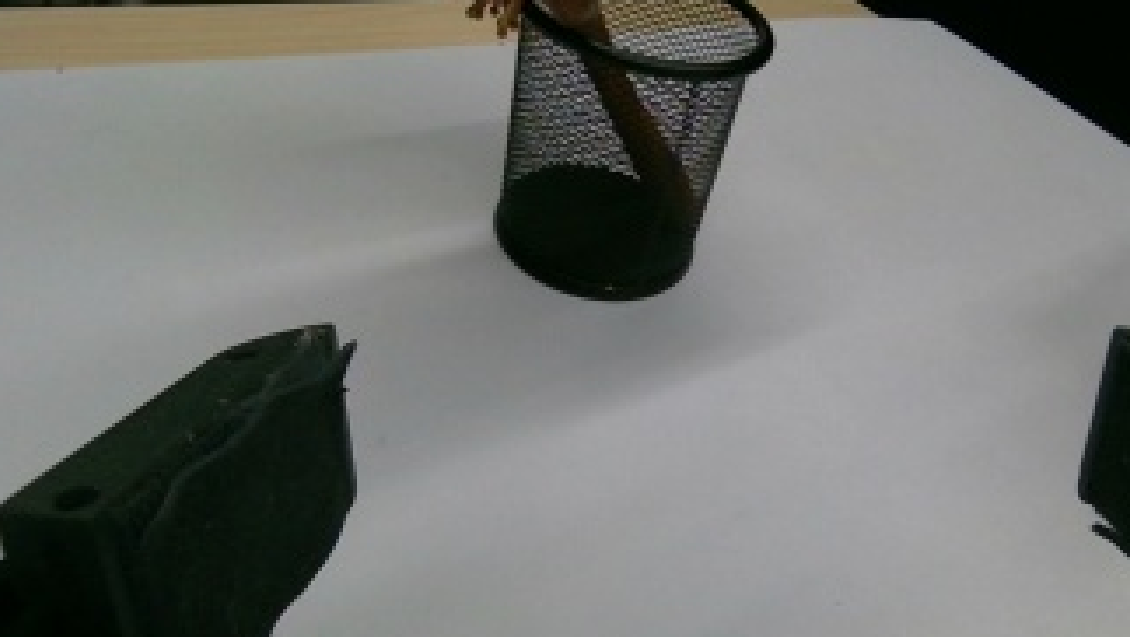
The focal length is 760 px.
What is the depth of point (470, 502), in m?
0.219
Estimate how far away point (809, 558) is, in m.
0.234
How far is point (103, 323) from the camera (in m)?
0.229
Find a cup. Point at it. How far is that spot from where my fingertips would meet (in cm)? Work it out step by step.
Where the fingertips would meet: pixel (737, 396), depth ≈ 11.2 cm
Cup: pixel (624, 99), depth ≈ 23.2 cm
Forward = object depth − fingertip depth = 23.2 − 11.2 = 12.0 cm
Right of the fingertips ≈ -2.3 cm
Down from the fingertips ≈ -8.4 cm
Total distance = √(forward² + right² + down²) = √(12.0² + (-2.3)² + (-8.4)²) = 14.8 cm
